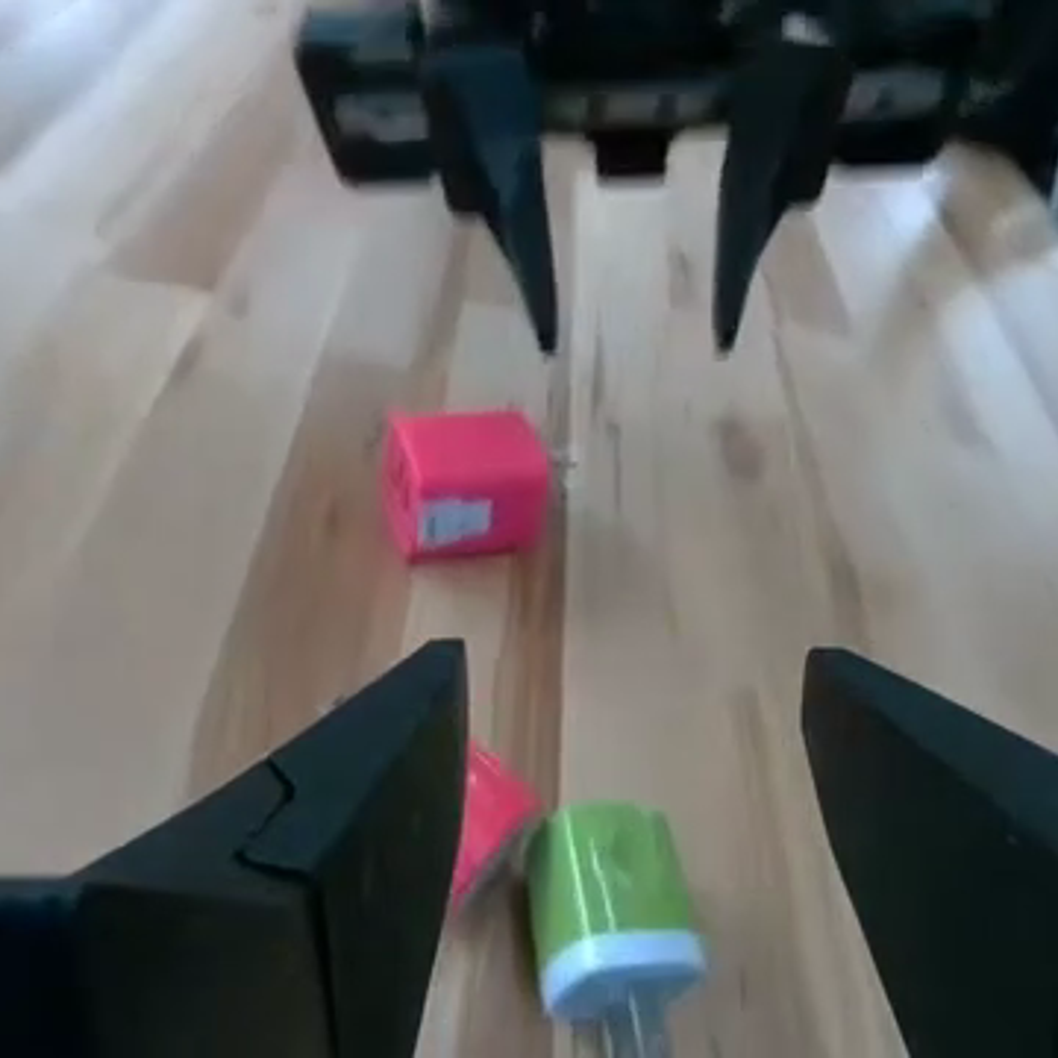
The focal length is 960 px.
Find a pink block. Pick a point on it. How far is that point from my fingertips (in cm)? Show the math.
Where the fingertips would meet: at (640, 703), depth: about 11.0 cm
Pink block: at (465, 459), depth: about 27.4 cm
Ahead = object depth - fingertip depth = 27.4 - 11.0 = 16.4 cm
Right of the fingertips: about -3.5 cm
Down from the fingertips: about -4.1 cm
Straight-line distance = sqrt(ahead^2 + right^2 + down^2) = sqrt(16.4^2 + (-3.5)^2 + (-4.1)^2) = 17.3 cm
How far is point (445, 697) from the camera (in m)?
0.091
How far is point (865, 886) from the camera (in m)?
0.090
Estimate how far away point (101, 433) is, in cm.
29.0
